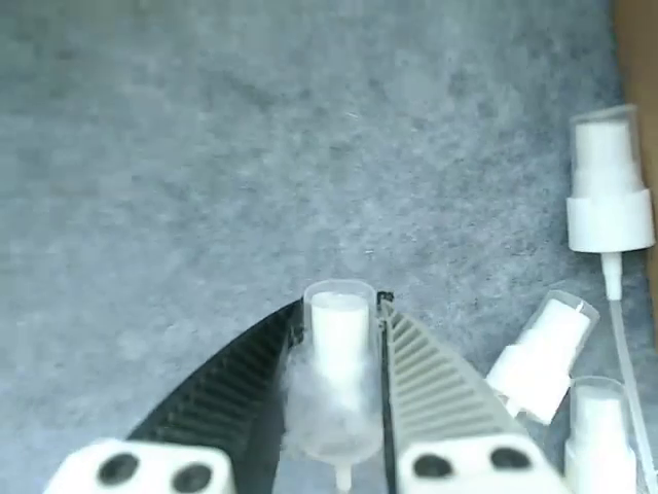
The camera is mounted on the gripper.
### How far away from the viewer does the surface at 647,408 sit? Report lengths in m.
The depth is 0.167 metres.

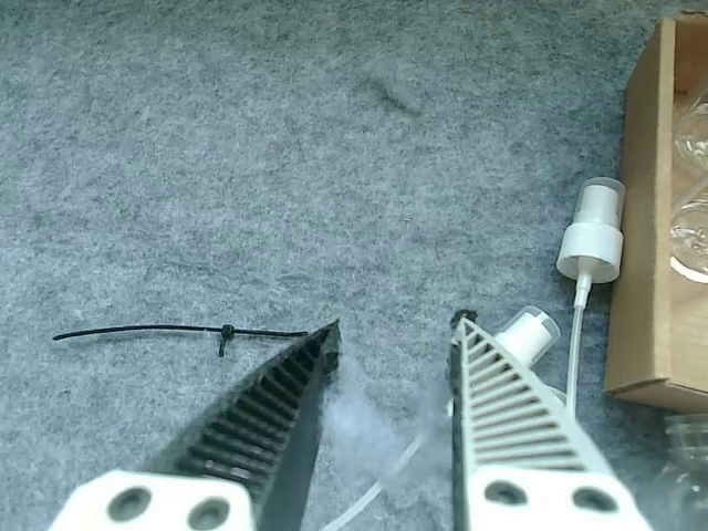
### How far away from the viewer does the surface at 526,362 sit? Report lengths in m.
The depth is 0.188 metres.

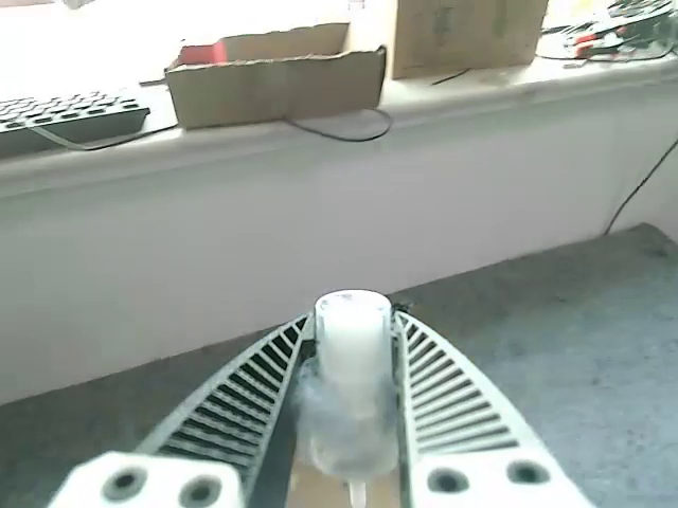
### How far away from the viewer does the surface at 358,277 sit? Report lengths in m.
The depth is 0.614 metres.

